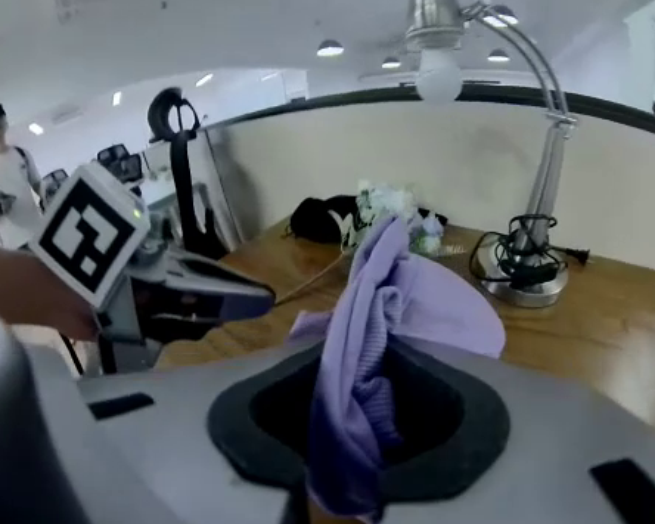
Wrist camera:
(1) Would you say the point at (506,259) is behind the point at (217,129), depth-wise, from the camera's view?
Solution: No.
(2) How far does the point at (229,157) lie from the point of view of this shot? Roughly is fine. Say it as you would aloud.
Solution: Eighty-two centimetres.
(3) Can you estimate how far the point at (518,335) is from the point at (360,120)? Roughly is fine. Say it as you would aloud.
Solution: Forty-eight centimetres.
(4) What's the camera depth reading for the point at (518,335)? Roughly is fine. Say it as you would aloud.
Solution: Twenty-two centimetres.
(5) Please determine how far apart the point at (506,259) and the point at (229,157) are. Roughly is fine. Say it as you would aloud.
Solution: Ninety-six centimetres.
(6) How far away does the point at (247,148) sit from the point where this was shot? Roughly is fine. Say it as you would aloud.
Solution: Seventy-two centimetres.
